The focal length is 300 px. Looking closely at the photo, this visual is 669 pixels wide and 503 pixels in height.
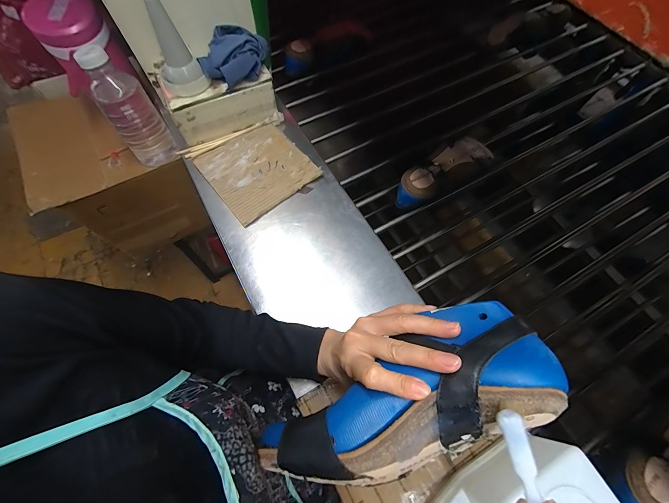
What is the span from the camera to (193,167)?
566 mm

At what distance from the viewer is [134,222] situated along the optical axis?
780 millimetres

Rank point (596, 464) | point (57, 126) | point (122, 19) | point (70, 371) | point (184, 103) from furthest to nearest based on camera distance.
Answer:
point (122, 19), point (57, 126), point (184, 103), point (596, 464), point (70, 371)

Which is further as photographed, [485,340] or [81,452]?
[485,340]

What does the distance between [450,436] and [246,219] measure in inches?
16.99

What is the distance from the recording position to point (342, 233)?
51.6 centimetres

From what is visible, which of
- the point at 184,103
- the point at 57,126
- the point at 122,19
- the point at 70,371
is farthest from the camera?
the point at 122,19

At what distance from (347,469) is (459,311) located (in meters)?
0.15

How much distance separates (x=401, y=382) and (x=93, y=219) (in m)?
0.82

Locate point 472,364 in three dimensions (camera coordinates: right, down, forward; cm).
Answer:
(9.9, 8.1, 21.4)

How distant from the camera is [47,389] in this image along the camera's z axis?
16.1cm

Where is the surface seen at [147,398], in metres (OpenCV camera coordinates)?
(-0.130, 0.102, 0.207)

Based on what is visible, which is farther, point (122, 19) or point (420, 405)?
point (122, 19)

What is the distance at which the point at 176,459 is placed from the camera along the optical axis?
0.20 meters

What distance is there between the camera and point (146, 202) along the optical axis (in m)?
0.75

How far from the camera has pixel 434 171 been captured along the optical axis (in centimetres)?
56.3

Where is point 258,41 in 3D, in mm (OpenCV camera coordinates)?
(-139, -381, 541)

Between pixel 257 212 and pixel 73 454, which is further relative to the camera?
pixel 257 212

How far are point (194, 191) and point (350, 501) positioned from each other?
75.5 centimetres

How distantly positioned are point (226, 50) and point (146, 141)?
0.26m

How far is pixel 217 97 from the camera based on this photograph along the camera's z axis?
538 mm

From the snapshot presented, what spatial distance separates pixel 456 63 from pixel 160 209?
875 mm

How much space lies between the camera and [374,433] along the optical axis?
0.22 metres
